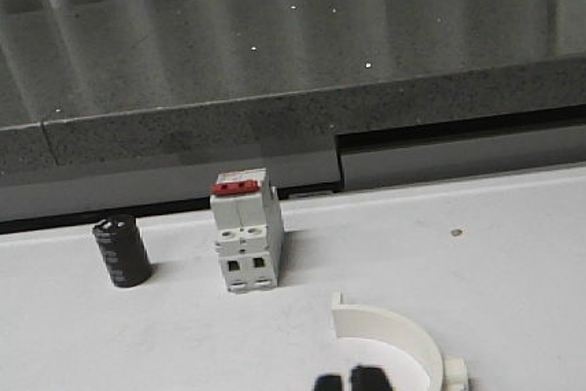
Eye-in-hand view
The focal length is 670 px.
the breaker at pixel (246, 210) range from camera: 17.9 inches.
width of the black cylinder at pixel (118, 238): 1.1 inches.
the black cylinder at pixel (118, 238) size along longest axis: 2.1 inches.
